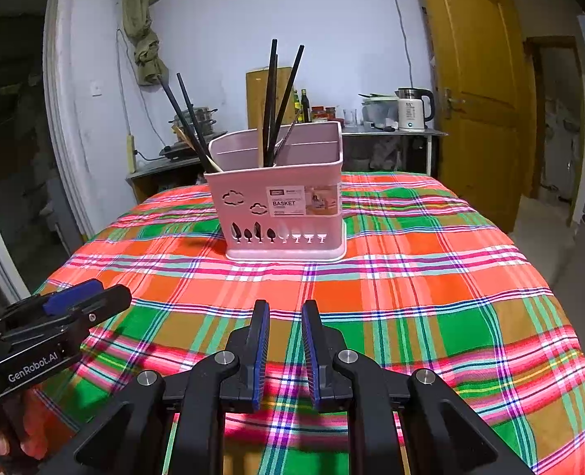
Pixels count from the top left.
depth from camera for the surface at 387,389 0.06 meters
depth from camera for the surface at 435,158 1.29 meters
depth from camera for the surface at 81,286 0.15 meters
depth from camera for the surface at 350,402 0.06 meters
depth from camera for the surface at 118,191 1.21 meters
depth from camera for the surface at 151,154 1.47 meters
